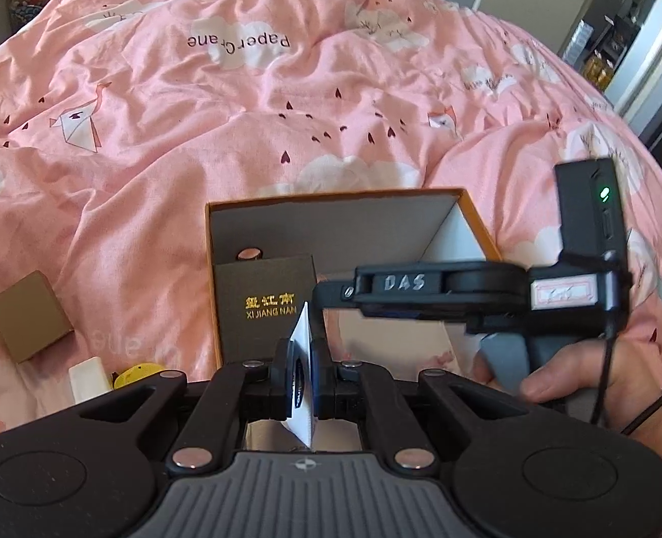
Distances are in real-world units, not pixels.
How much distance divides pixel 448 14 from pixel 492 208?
0.848m

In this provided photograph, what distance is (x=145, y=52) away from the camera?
44.8 cm

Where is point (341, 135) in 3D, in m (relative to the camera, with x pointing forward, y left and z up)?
(0.455, -0.015, 0.167)

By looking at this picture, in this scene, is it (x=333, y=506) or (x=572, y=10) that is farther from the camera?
(x=572, y=10)

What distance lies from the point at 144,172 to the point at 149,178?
0.038 feet

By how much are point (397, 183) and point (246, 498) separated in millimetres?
412

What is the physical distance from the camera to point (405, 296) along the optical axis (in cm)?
17.1

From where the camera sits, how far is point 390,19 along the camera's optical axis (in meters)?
0.710

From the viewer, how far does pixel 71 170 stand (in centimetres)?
32.0

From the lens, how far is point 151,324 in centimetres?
28.7

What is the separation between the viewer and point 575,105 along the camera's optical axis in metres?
0.695

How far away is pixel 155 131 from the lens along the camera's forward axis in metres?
0.383

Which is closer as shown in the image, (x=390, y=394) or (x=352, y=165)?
(x=390, y=394)

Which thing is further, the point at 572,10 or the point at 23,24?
the point at 572,10

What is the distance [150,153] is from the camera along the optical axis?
1.174 ft

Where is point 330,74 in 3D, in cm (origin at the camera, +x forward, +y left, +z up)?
(51.1, -0.3, 28.9)

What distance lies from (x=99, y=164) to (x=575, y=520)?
431 millimetres
